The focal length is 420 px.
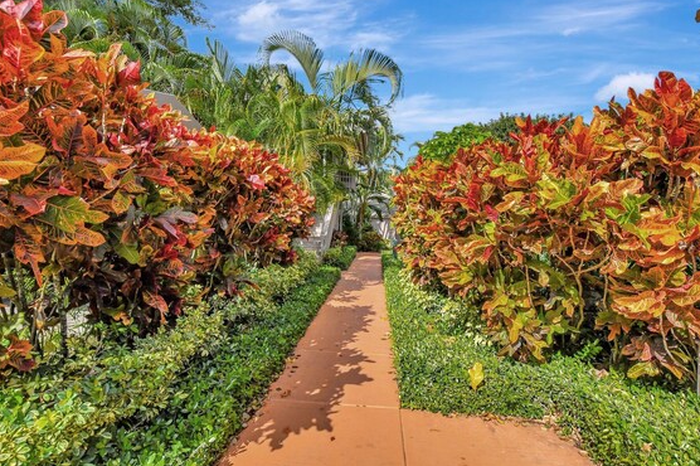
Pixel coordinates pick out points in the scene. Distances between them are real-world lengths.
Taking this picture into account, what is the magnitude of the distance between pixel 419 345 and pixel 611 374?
5.08 feet

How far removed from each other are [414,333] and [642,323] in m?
2.17

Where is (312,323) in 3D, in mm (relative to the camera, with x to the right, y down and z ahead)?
(-524, 1277, 5970)

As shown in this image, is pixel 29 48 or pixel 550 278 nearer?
pixel 29 48

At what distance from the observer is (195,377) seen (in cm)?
308

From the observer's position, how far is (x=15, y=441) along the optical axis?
1585 mm

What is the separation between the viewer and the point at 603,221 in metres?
2.79

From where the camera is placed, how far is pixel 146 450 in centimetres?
224

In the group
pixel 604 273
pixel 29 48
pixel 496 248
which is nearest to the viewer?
pixel 29 48

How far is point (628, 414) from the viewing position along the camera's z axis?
2467 millimetres

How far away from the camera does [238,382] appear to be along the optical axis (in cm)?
318

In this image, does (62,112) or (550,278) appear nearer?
(62,112)

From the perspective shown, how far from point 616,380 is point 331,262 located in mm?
8581

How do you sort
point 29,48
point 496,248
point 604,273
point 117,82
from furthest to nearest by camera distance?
1. point 496,248
2. point 604,273
3. point 117,82
4. point 29,48

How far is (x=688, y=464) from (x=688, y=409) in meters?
0.49

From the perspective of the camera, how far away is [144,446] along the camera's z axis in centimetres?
229

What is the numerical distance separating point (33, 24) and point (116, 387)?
1.75 m

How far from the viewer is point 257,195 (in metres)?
4.52

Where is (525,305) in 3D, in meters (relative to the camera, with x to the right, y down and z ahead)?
(1.40, 0.57, 3.32)

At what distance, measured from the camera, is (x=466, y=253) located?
3.35 meters

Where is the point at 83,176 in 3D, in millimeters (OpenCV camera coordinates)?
(-1140, -240, 1818)

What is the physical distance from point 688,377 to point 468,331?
6.15 feet

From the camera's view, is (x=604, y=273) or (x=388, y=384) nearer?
(x=604, y=273)
